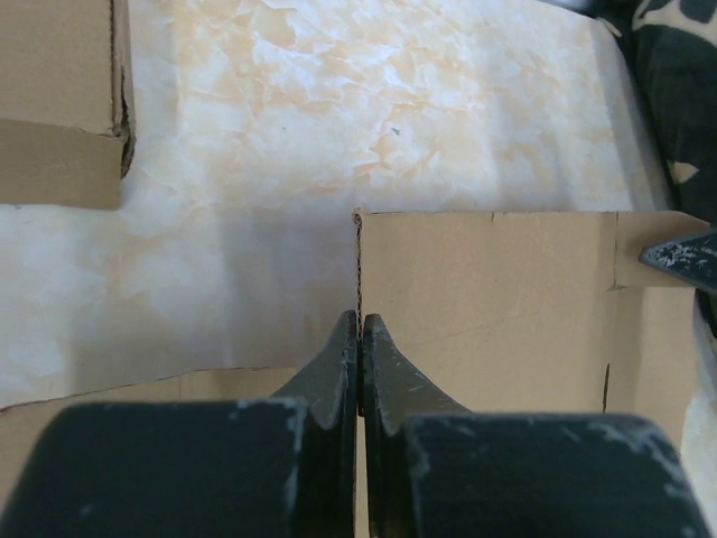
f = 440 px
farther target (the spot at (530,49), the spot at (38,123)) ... the spot at (530,49)
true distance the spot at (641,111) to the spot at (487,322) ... 16 inches
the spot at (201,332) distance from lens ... 9 inches
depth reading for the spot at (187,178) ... 9 inches
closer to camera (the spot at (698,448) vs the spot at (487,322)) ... the spot at (487,322)
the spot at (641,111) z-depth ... 20 inches
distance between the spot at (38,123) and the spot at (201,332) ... 4 inches
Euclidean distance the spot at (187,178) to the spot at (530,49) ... 13 inches
